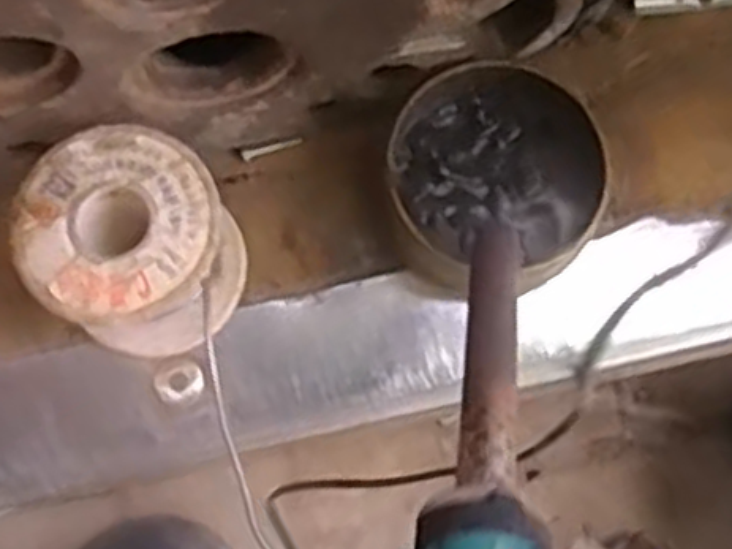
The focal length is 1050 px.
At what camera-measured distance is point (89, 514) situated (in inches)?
24.96

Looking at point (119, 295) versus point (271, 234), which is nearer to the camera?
point (119, 295)

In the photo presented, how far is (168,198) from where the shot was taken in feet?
0.924

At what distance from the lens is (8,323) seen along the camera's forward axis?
0.328 meters

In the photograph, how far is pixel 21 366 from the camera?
0.331 meters

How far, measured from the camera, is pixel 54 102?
0.280 meters

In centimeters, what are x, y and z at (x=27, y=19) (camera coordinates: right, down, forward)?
(-7.6, -5.7, 23.8)

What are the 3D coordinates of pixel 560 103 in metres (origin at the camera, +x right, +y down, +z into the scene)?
(0.060, -0.053, 0.319)

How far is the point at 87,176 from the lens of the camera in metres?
0.284

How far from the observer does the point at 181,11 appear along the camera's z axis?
253mm

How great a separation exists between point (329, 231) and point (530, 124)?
0.233 feet

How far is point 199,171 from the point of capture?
284 millimetres

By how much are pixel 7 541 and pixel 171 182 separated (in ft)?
1.363

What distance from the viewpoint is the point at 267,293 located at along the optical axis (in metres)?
0.326

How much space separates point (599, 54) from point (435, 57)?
0.224 ft

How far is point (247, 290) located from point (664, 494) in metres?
0.374

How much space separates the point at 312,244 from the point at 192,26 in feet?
0.304

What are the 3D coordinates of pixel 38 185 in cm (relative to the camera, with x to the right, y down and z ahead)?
(-8.7, -2.4, 28.3)

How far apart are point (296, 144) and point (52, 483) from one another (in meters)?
0.130

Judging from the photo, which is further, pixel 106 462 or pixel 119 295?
pixel 106 462
